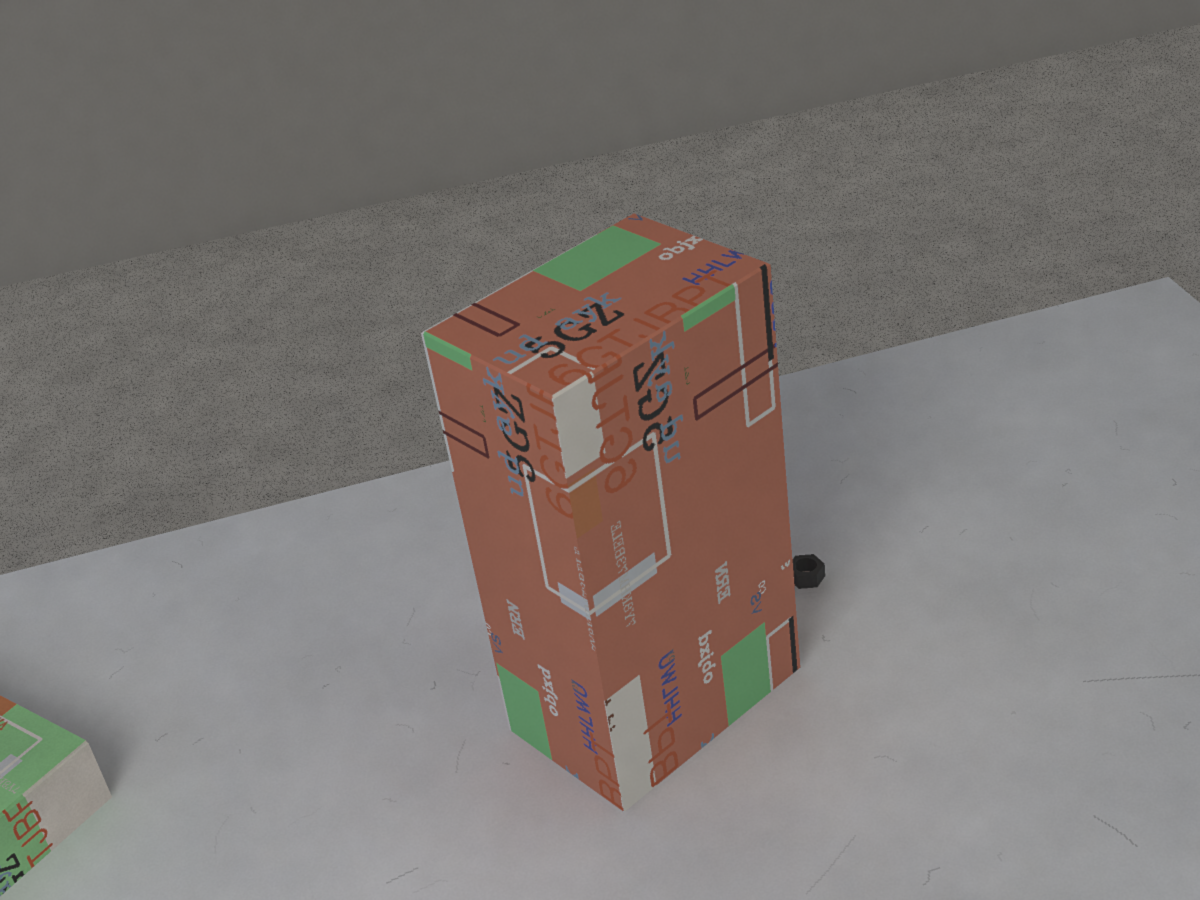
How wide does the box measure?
around 10.9 centimetres
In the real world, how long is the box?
around 18.5 centimetres
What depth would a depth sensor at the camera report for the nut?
around 64.4 centimetres
